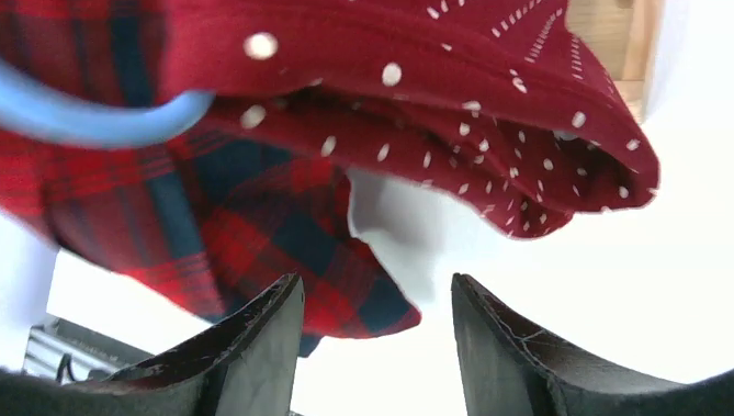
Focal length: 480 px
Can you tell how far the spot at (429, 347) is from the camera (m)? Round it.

It's 0.42 meters away.

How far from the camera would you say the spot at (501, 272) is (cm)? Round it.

Its depth is about 40 centimeters.

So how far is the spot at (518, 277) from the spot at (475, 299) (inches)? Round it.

Straight line: 12 inches.

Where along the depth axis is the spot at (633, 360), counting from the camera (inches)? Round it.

It's 13 inches away.

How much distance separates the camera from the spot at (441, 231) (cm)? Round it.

Its depth is about 44 centimeters.

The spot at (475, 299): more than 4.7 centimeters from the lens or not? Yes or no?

Yes.

